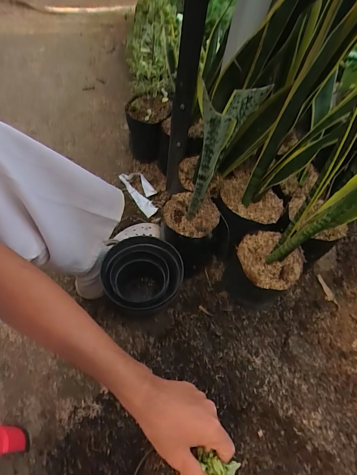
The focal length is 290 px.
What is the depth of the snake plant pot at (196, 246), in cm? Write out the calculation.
Edge pixels: (172, 196), (208, 263)
Real size ≈ 20.2 cm
Size in the image = √((208 − 172)² + (263 − 196)²) = 76 px
Depth = focal length × real size / size in the image = 290 × 20.2 / 76 = 77.1 cm
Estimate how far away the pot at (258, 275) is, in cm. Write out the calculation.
Edge pixels: (280, 234), (231, 297)
Real size ≈ 19.6 cm
Size in the image = √((280 − 231)² + (297 − 234)²) = 80 px
Depth = focal length × real size / size in the image = 290 × 19.6 / 80 = 71.0 cm
